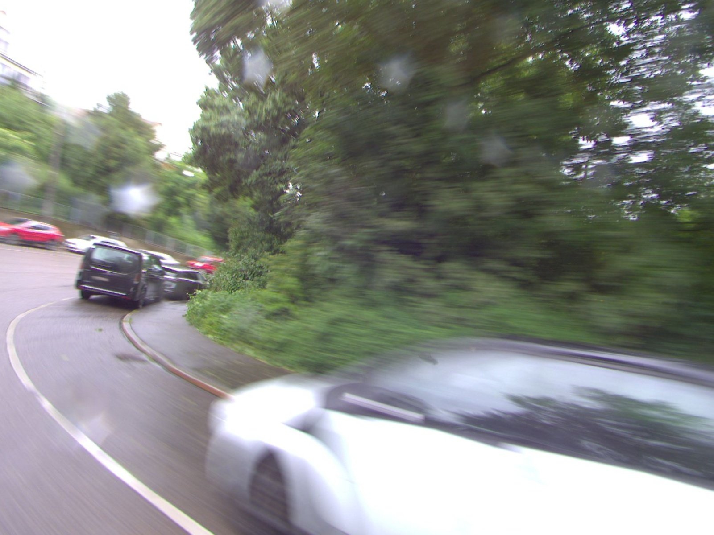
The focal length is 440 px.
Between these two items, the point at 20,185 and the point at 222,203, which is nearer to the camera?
the point at 222,203

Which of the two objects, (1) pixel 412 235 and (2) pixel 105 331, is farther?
(2) pixel 105 331

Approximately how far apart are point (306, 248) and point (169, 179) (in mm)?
38027

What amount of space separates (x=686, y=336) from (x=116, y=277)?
14.3 meters

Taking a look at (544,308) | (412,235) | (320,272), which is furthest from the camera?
(320,272)

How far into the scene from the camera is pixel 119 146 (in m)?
37.0

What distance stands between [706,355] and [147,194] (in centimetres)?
3965

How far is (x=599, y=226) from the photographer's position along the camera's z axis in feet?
22.0

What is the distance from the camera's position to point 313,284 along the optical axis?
32.1 ft

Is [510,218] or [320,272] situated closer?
[510,218]

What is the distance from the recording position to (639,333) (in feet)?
19.7

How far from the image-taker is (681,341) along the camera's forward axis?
6.70 meters

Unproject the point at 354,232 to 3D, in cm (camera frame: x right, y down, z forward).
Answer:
(-5, -61, 804)

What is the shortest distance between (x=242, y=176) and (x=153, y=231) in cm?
2729

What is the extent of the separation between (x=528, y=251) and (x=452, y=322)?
1.79 meters

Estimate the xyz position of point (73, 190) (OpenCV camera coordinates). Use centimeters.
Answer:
(-2492, -648, 3812)

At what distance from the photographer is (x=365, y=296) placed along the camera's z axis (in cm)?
756

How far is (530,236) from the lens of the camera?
24.4ft

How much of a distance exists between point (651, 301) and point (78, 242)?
34238 millimetres

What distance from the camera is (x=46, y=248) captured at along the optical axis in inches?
1107

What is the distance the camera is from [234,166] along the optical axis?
18.8m

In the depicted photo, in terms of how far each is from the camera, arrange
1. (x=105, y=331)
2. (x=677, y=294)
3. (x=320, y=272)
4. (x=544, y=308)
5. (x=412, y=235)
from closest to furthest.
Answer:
(x=677, y=294) → (x=544, y=308) → (x=412, y=235) → (x=320, y=272) → (x=105, y=331)

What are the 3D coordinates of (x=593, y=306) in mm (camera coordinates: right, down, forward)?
(3354, 546, 6351)
